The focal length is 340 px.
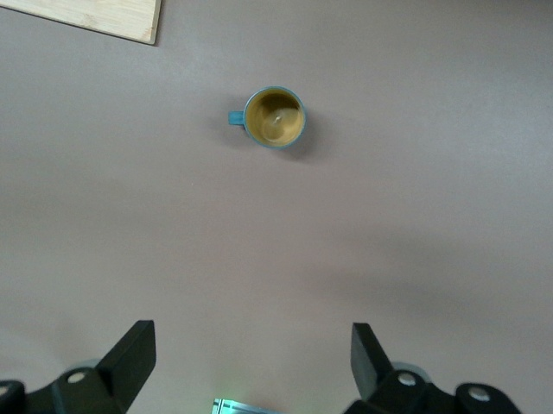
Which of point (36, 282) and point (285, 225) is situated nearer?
point (285, 225)

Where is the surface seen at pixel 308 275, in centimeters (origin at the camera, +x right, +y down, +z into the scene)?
(5.4, 12.0, 59.5)

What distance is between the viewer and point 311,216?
1.873 ft

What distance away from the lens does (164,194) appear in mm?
577

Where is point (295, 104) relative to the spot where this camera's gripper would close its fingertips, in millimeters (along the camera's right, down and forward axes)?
(37, -217, 344)

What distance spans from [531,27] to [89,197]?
753 millimetres

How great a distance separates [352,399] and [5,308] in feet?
2.300

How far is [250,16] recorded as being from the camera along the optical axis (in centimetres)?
50.5

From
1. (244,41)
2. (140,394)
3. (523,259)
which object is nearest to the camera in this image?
(244,41)

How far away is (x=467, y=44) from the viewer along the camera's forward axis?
0.497 m

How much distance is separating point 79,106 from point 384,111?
499 mm

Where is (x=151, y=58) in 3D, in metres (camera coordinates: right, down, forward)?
(-0.202, -0.239, 0.527)

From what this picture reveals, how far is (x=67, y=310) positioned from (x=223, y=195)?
1.278 feet

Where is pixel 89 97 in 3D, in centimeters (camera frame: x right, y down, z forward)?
(-31.2, -18.2, 54.6)

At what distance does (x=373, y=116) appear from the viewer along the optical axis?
528 mm

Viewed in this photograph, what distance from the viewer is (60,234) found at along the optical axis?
605 mm

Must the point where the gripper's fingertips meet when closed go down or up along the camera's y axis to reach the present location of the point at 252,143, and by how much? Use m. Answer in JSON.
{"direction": "up", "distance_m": 0.166}

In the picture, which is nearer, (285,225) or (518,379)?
(285,225)

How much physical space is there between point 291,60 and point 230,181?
216mm

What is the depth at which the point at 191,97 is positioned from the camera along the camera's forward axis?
0.537 meters

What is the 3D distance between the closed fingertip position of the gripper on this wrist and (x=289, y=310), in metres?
0.467

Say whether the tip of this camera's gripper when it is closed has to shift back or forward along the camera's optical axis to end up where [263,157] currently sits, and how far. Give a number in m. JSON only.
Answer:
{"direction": "forward", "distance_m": 0.389}

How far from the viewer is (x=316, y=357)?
632mm

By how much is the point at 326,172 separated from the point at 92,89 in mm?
407

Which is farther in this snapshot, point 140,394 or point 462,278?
point 140,394

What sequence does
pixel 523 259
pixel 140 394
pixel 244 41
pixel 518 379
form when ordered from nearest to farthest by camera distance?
1. pixel 244 41
2. pixel 523 259
3. pixel 518 379
4. pixel 140 394

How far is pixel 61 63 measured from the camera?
0.536 m
